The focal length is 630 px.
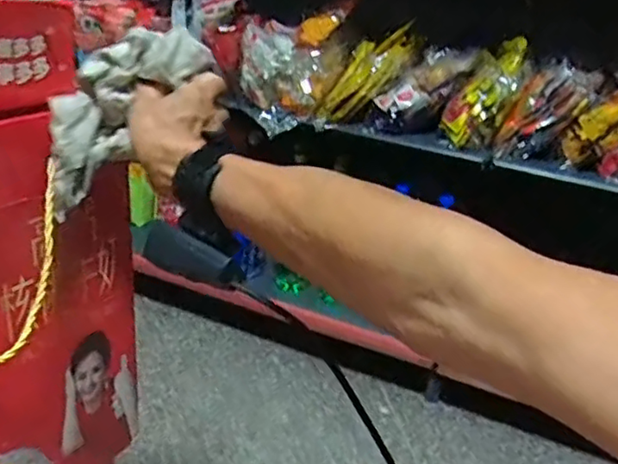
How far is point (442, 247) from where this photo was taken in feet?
0.944

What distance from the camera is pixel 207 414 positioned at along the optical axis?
134.0 centimetres

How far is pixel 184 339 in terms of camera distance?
156.3 centimetres

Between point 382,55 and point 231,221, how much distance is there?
3.216 feet

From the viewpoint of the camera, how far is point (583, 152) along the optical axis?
1211mm

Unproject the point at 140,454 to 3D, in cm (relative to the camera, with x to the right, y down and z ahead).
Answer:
(-32.5, 42.8, 122.2)

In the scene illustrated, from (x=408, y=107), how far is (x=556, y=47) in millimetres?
326

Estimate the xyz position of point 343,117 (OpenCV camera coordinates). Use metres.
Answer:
(0.075, -0.250, 1.381)

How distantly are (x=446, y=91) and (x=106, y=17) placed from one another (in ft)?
2.800

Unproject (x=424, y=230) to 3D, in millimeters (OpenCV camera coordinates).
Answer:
(54, -1, 297)

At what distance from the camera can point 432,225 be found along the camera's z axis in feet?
0.970

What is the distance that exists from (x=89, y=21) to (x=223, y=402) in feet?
3.182

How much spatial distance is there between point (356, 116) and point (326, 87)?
90mm

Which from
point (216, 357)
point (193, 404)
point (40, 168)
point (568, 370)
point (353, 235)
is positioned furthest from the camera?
point (216, 357)

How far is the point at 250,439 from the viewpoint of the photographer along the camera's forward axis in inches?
50.22

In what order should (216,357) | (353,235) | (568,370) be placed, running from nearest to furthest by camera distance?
(568,370) → (353,235) → (216,357)

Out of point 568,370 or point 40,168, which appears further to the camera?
point 40,168

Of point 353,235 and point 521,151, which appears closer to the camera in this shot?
point 353,235

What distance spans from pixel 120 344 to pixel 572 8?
1022mm

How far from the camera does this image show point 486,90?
3.988 feet

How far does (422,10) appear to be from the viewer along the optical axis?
1352mm

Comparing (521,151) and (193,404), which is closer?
(521,151)

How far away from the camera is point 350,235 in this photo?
322mm
